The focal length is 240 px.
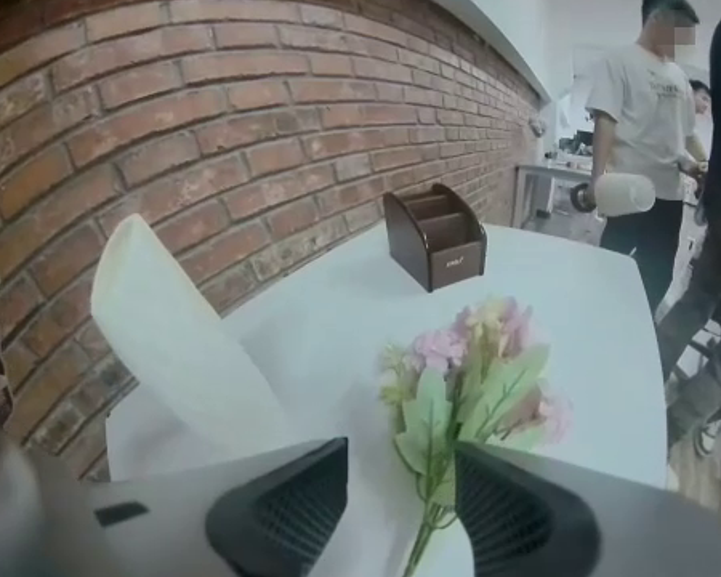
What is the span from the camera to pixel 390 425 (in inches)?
7.35

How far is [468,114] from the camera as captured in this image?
2.765 feet

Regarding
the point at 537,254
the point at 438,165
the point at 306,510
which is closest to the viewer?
the point at 306,510

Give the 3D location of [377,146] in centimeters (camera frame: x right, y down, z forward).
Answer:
(3.2, -35.2, 57.1)

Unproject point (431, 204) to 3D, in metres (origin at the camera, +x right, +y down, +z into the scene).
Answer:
(0.108, -0.135, 0.368)

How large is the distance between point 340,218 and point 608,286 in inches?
20.75

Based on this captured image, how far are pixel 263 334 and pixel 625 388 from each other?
44.2cm

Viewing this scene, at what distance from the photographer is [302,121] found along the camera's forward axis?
0.43 meters

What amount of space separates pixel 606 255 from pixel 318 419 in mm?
544

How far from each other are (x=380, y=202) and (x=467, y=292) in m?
0.40

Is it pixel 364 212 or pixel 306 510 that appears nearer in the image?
pixel 306 510

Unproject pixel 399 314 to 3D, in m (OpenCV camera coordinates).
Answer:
(0.050, 0.034, 0.310)

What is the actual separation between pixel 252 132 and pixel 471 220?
380mm

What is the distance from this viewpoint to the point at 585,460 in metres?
0.10

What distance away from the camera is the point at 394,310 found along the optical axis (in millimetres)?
319

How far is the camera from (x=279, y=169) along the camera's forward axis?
42.6 cm

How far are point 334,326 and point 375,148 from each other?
0.47 metres

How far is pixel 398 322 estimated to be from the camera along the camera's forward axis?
29.7 cm

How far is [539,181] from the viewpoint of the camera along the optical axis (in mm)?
2157

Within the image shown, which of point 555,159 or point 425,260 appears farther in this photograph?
point 555,159

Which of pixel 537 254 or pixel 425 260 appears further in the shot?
pixel 537 254

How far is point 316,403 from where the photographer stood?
0.740ft

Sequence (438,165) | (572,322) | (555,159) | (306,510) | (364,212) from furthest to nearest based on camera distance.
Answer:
1. (555,159)
2. (438,165)
3. (364,212)
4. (572,322)
5. (306,510)
